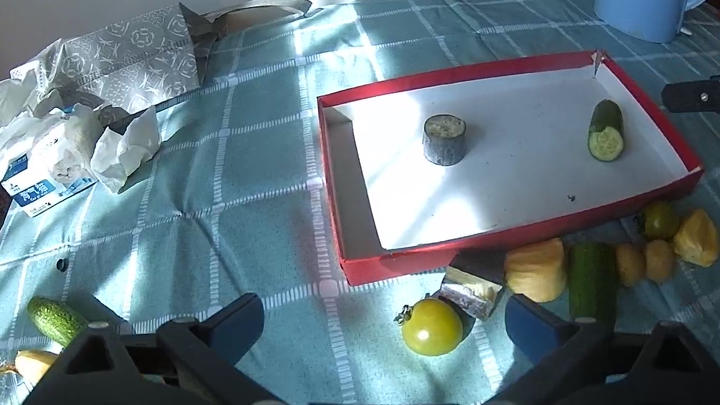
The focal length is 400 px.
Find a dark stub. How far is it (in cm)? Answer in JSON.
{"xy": [443, 140], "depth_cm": 30.3}
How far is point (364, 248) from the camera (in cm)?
28.4
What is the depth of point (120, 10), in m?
0.587
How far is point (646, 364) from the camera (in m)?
0.064
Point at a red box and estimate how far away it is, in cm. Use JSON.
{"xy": [508, 70], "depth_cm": 37.4}
